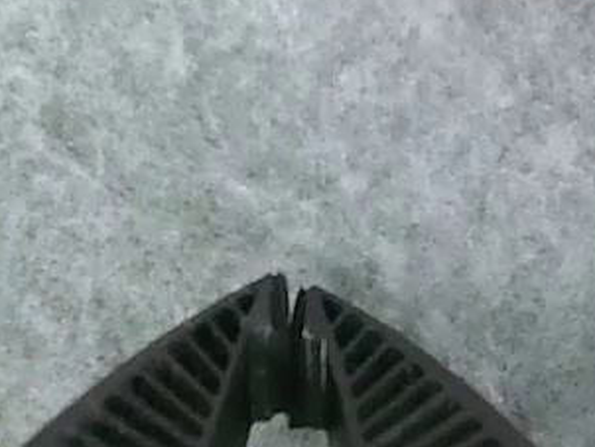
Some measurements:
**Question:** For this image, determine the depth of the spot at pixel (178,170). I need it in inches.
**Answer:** 6.1 inches

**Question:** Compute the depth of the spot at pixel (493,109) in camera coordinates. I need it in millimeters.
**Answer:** 154 millimeters

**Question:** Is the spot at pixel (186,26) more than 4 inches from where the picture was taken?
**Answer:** yes

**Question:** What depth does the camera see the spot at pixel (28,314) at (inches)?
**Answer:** 6.2 inches

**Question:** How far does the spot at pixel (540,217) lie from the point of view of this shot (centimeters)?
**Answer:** 15.4 centimeters

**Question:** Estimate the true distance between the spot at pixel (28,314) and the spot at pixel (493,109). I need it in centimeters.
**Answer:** 8.8 centimeters

